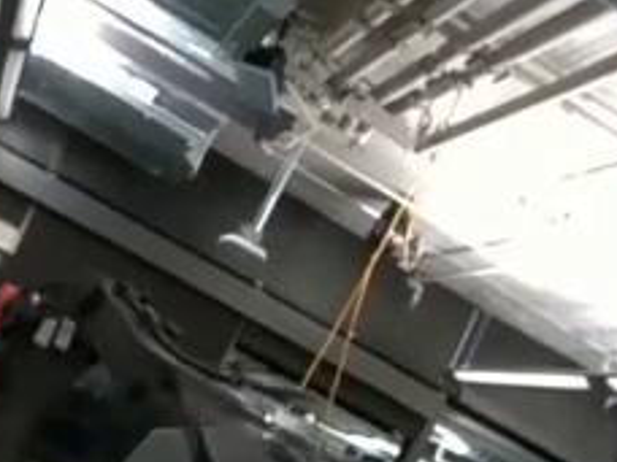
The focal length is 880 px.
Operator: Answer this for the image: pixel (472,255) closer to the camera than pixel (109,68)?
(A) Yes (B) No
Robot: B
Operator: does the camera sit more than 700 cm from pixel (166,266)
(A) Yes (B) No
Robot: B
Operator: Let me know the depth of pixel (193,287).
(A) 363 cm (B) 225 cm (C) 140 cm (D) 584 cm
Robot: A
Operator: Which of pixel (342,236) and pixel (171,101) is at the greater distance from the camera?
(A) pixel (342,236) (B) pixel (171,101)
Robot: A
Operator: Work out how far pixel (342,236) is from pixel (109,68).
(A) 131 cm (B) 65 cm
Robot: A
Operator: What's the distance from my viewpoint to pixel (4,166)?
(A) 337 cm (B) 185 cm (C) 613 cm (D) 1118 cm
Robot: A
